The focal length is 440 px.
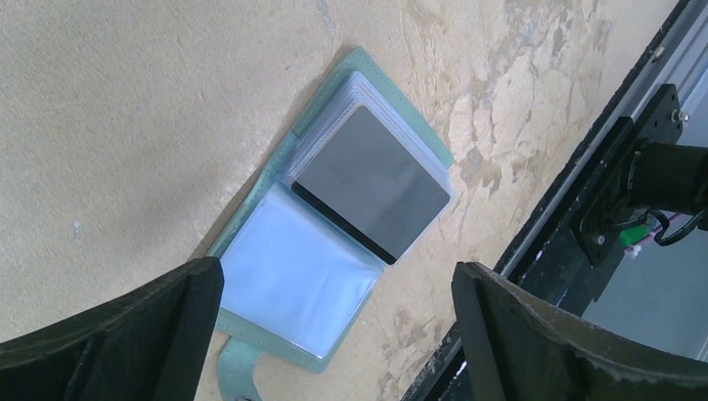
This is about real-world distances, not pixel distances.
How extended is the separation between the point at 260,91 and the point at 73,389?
0.162 metres

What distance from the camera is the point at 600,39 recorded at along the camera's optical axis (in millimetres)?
369

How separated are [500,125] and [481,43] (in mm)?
62

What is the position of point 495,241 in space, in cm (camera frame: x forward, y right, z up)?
(34.4, 11.1, -3.2)

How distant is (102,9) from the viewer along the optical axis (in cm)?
16.8

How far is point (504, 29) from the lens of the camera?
0.981 feet

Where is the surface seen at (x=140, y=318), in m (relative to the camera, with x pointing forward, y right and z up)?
(0.093, -0.045, -0.025)

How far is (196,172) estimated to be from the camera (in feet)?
0.662

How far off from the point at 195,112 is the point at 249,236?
6.2cm

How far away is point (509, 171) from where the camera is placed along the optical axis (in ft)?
1.099

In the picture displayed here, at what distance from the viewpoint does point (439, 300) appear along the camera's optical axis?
1.049 ft

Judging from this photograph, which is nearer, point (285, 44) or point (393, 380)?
point (285, 44)

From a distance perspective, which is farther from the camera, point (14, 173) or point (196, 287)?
point (14, 173)

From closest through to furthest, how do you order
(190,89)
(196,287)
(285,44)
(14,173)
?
1. (196,287)
2. (14,173)
3. (190,89)
4. (285,44)

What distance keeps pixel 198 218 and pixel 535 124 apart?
0.862 ft

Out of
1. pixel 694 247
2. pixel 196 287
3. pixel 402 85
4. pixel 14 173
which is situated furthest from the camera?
pixel 694 247

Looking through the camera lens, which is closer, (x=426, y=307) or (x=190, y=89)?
(x=190, y=89)

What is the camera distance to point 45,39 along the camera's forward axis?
160 mm

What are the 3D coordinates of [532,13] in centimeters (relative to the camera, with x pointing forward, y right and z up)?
(31.3, 12.8, 13.4)

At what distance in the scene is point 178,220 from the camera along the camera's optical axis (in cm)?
20.1

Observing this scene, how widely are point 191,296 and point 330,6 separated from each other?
163 millimetres

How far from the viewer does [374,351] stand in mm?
292

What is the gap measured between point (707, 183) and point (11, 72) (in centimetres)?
46.9
